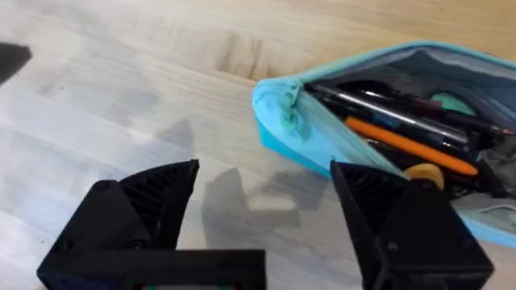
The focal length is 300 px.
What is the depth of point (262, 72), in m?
0.314
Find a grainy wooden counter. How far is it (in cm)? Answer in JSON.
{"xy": [121, 89], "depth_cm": 33.7}
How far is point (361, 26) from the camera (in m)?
0.305
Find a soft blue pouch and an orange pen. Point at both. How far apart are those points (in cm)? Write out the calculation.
Soft blue pouch: pixel (322, 145), depth ≈ 23.9 cm
Orange pen: pixel (411, 145), depth ≈ 24.0 cm
Difference across the image ≈ 7.2 cm
Depth difference = 24.0 − 23.9 = 0.1 cm
Distance = √(difference across the image² + depth difference²) = √(7.2² + 0.1²) = 7.2 cm
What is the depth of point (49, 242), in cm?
32.3
